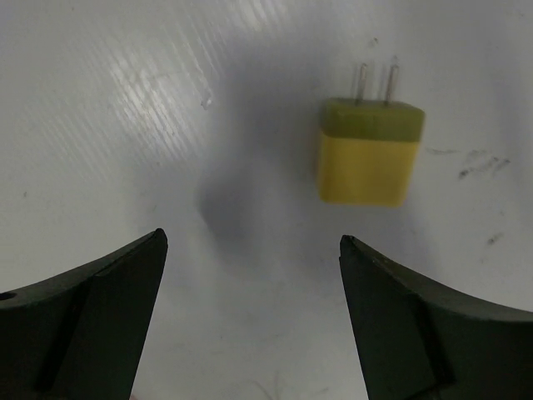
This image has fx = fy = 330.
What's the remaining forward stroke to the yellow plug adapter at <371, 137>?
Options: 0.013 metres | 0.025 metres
0.025 metres

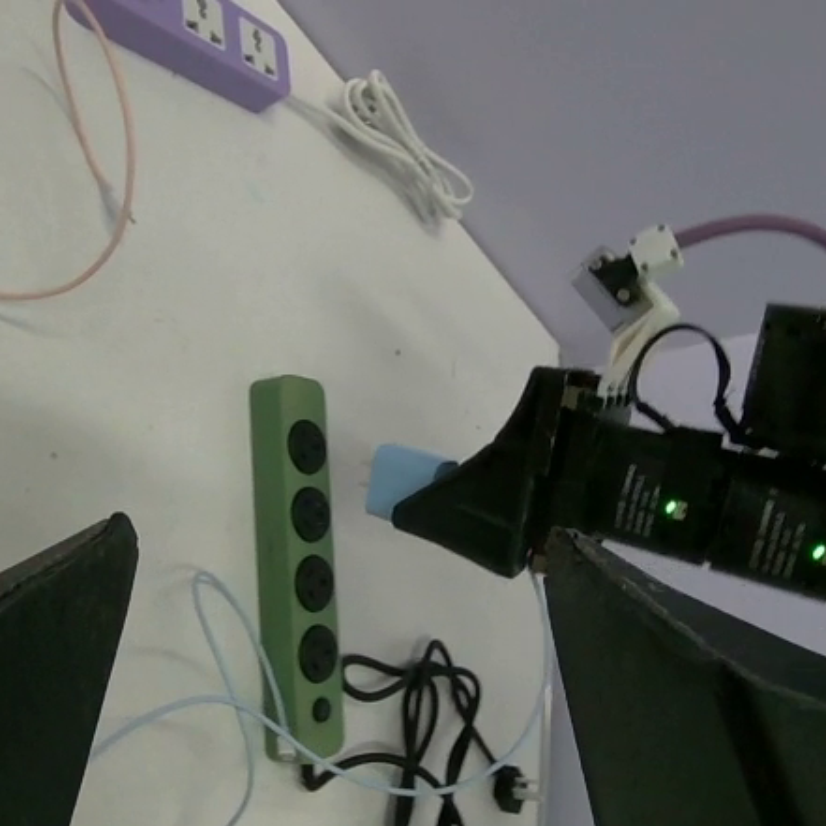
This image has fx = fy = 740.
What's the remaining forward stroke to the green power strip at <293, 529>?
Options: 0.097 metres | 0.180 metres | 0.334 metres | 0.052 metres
0.180 metres

